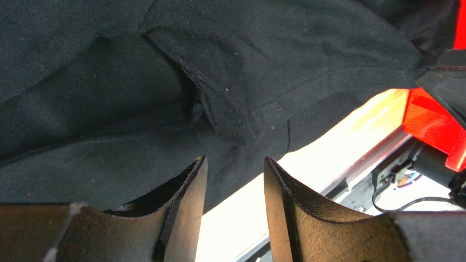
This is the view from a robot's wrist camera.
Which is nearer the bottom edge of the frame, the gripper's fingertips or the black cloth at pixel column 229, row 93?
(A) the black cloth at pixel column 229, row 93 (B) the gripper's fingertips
B
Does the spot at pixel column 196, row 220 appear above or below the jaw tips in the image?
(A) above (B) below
B
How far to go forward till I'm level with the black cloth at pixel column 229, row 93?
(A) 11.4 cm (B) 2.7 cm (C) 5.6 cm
B
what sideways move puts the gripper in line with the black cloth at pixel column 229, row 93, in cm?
Left 0.3 cm
